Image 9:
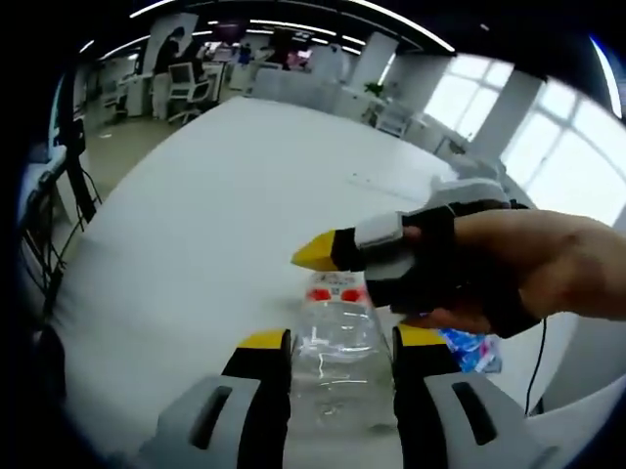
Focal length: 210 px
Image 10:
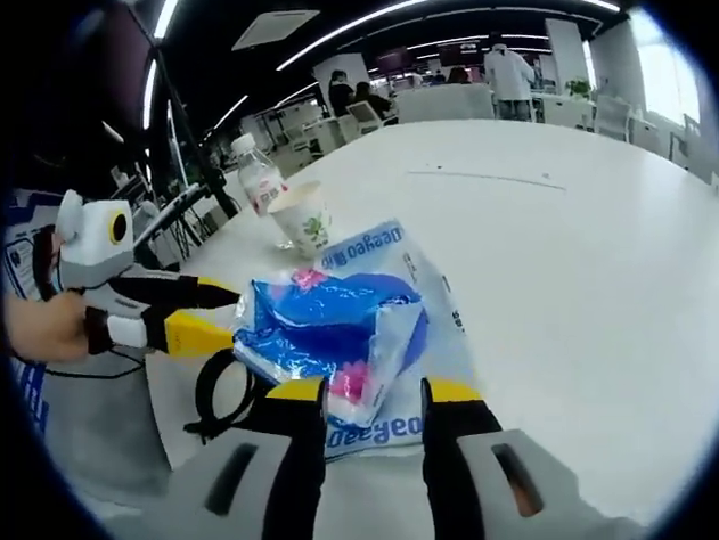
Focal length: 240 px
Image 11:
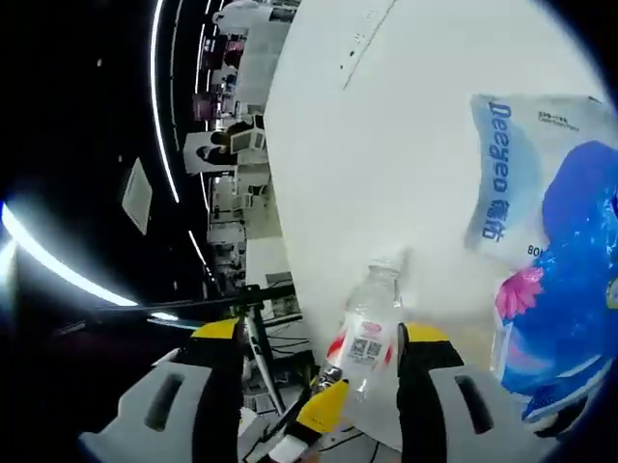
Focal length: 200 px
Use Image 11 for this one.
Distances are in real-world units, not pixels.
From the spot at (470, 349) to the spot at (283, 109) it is 67.9 cm.
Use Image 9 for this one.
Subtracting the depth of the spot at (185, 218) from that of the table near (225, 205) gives 4.0 cm.
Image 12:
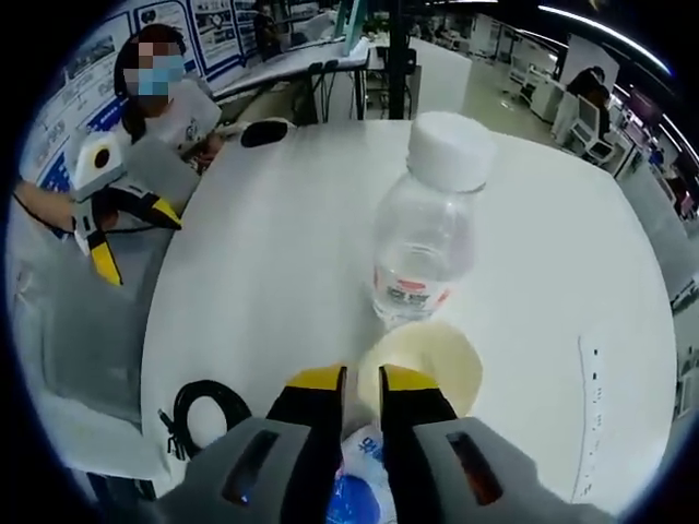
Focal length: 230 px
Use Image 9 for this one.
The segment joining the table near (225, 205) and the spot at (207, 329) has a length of 17.8 cm.
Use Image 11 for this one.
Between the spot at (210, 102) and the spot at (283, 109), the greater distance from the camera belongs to the spot at (210, 102).
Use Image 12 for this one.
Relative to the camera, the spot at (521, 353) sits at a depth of 18.5 cm.
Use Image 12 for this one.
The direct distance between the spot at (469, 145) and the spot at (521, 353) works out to 22.4 cm.
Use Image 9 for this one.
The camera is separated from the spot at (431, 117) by 304.3 cm.
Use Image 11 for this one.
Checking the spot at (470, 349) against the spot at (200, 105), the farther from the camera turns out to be the spot at (200, 105).
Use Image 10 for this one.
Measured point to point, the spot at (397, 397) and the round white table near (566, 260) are 19.9 cm apart.
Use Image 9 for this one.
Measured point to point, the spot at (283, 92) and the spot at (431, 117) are 344.6 cm apart.
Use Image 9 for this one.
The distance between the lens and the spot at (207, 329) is 15.9 cm.
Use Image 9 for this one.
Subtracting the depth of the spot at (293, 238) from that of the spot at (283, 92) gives 50.8 cm.
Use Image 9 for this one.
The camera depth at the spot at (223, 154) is 35.2 cm.
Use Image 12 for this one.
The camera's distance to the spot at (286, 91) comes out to 223.0 cm.
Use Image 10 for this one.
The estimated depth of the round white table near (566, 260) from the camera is 16.6 cm.
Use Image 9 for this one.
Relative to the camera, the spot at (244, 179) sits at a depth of 32.1 cm.
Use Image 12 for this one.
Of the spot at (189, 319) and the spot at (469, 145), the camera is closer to the spot at (469, 145).
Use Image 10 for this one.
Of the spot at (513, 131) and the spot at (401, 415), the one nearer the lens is the spot at (401, 415).
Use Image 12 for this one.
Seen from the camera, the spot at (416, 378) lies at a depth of 9.3 cm.
